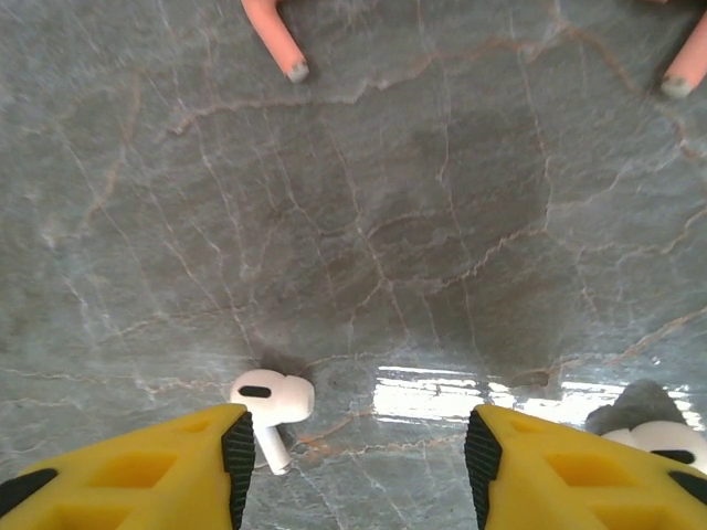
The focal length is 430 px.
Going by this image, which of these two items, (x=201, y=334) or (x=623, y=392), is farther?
(x=201, y=334)

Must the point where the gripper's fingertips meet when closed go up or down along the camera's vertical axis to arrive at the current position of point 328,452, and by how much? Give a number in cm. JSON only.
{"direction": "down", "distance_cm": 2.2}

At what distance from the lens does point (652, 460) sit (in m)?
0.066

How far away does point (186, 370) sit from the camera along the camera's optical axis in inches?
5.34

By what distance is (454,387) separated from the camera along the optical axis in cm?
11.5

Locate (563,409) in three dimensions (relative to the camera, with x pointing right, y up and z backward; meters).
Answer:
(0.052, -0.037, -0.109)

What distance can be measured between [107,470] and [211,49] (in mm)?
98

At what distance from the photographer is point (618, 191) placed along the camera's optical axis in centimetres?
9.5

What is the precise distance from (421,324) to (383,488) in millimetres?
54

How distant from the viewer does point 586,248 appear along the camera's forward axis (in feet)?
0.325

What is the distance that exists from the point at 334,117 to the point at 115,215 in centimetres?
7.4

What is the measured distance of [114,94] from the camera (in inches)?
4.72

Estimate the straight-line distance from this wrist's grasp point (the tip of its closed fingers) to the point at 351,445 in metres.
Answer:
0.039

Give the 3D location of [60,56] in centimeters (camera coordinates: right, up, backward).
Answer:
(-8.5, 5.8, -12.2)

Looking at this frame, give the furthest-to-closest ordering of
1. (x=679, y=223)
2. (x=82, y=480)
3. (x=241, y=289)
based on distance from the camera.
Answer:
(x=241, y=289) → (x=679, y=223) → (x=82, y=480)

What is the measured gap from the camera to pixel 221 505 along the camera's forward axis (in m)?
0.075

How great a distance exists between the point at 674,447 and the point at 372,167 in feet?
0.307

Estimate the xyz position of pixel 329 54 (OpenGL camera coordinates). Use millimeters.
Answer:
(-7, 50, -103)

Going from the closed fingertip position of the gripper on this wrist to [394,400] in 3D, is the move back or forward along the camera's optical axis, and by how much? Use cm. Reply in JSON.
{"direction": "forward", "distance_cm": 2.7}

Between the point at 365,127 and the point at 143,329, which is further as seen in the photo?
the point at 143,329

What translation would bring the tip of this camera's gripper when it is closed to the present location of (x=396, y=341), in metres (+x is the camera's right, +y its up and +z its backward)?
(0.010, 0.014, -0.023)

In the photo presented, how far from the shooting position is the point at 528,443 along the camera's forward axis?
0.234 feet

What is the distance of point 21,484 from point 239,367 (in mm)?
72

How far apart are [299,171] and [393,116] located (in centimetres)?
2.8

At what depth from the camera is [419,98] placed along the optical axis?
101mm

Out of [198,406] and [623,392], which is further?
[198,406]

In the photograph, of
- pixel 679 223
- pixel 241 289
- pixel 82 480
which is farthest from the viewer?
pixel 241 289
